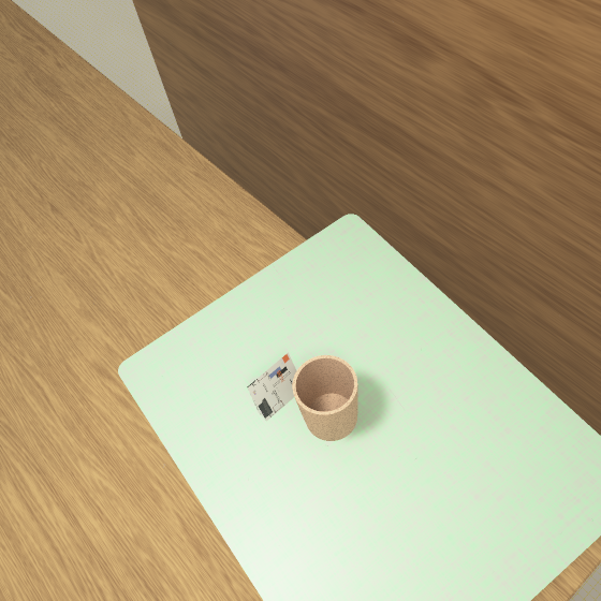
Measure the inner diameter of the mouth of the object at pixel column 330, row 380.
0.06 m
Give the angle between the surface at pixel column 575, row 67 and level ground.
90°
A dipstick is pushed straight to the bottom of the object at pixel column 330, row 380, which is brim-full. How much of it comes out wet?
0.08 m
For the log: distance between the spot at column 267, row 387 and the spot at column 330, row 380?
0.07 m
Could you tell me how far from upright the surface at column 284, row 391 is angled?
13°
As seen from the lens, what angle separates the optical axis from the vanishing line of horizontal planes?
57°
